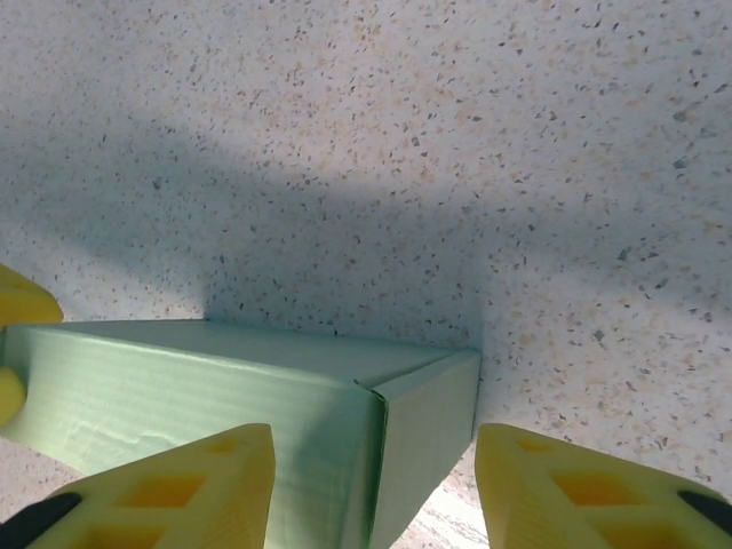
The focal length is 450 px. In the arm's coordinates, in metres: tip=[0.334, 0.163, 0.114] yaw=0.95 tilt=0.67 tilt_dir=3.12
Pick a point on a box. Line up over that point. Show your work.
Box: pixel (230, 390)
Going straight down, the gripper lands at: (393, 432)
Gap right in the image ≈ -0.042 m
Gap up in the image ≈ 0.008 m
Image right, in the arm's axes = (cos(yaw), sin(yaw)) = (cos(0.95), sin(0.95)) = (0.582, 0.813)
Image up, in the arm's axes = (-sin(yaw), cos(yaw)) = (-0.813, 0.582)
Move = gap right × image right + gap up × image up = -0.042 × (0.582, 0.813) + 0.008 × (-0.813, 0.582) = (-0.031, -0.029) m
Target = tip + move = (0.334, 0.163) + (-0.031, -0.029) = (0.303, 0.134) m
Length of the move = √((-0.031)² + (-0.029)²) = 0.042 m
Lined up before the move (within 0.02 m)? 0.042 ≥ 0.02, so no
